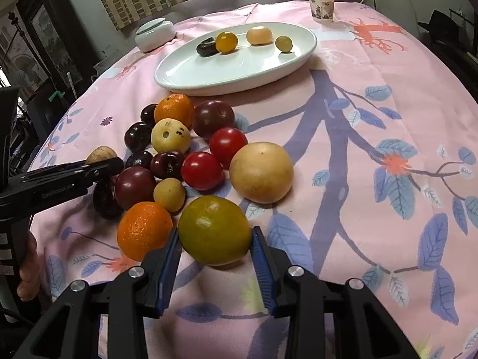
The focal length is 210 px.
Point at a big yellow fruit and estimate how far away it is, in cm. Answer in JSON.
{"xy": [215, 233], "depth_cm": 9.9}
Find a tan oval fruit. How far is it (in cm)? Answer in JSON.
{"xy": [262, 172], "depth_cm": 12.8}
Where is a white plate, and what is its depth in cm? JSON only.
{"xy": [250, 67], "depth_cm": 26.2}
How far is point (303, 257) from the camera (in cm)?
11.5
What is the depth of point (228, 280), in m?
0.119
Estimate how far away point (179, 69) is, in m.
0.321
